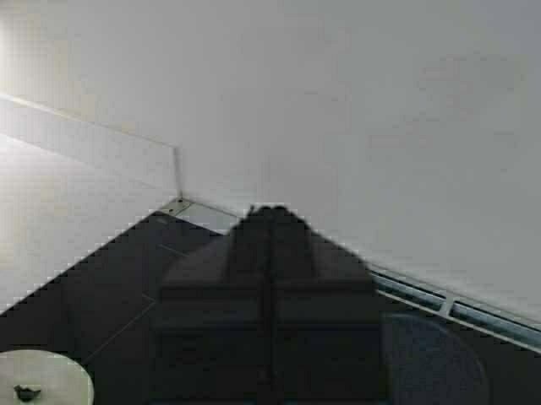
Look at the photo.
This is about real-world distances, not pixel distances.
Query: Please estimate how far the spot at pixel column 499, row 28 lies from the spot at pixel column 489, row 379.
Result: 437 mm.
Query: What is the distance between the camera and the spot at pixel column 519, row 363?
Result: 718 mm.
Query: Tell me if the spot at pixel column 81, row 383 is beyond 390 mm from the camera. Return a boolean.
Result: True
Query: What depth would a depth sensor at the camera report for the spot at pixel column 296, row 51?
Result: 785 mm.
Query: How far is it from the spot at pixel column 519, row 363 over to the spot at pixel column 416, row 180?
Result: 281 mm.
